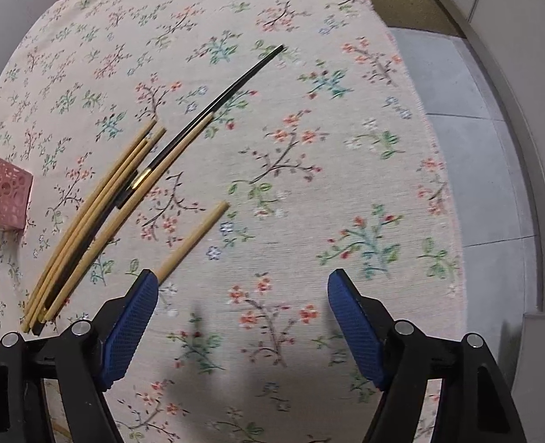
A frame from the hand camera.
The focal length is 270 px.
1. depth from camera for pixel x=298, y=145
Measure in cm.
Estimated at 18.1 centimetres.
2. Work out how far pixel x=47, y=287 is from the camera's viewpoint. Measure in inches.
That's 7.0 inches.
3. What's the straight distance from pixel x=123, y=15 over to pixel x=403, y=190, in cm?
Roughly 41.0 centimetres in a straight line.
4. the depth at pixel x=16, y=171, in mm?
192 millimetres.
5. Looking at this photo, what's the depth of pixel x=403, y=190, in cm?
It's roughly 16.2 centimetres from the lens.
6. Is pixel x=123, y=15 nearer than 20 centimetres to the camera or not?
no
